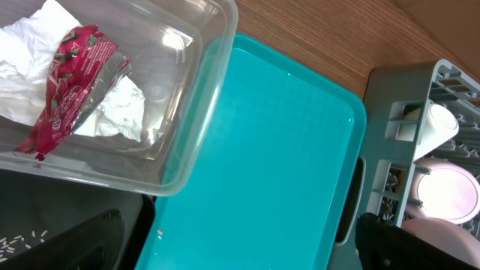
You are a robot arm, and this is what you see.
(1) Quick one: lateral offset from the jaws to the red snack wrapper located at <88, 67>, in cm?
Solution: Left: 13 cm
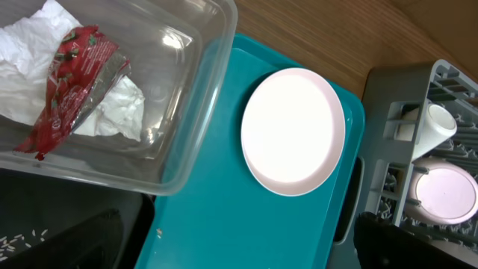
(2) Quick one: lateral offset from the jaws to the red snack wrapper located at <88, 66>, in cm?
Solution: Left: 13 cm
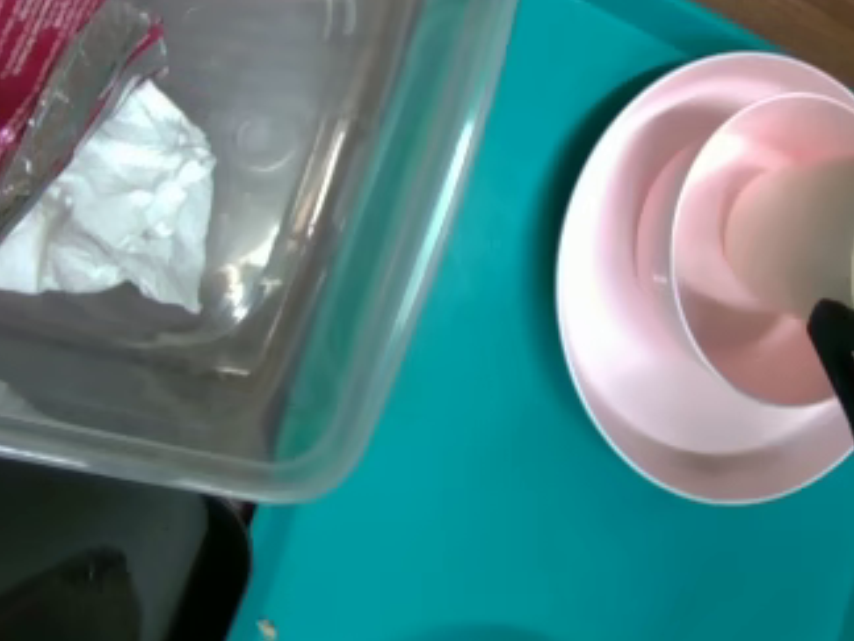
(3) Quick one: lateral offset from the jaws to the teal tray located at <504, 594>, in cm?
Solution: Left: 2 cm
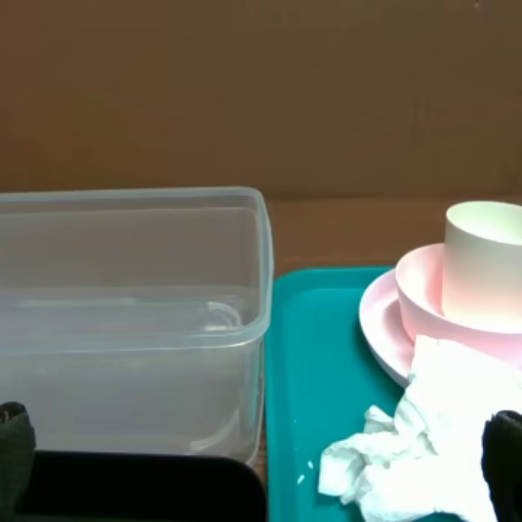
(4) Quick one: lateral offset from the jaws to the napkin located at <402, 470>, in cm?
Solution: Right: 7 cm
